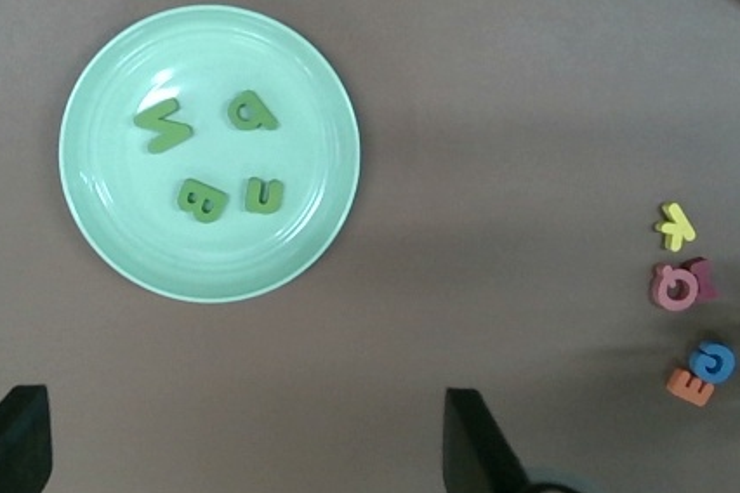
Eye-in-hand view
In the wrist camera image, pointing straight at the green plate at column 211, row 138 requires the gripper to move up.
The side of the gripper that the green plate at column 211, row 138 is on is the left.
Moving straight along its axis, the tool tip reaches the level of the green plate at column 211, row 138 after 31.0 cm.
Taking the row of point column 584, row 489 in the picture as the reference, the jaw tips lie above it.
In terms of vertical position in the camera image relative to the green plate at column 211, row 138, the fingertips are further down.
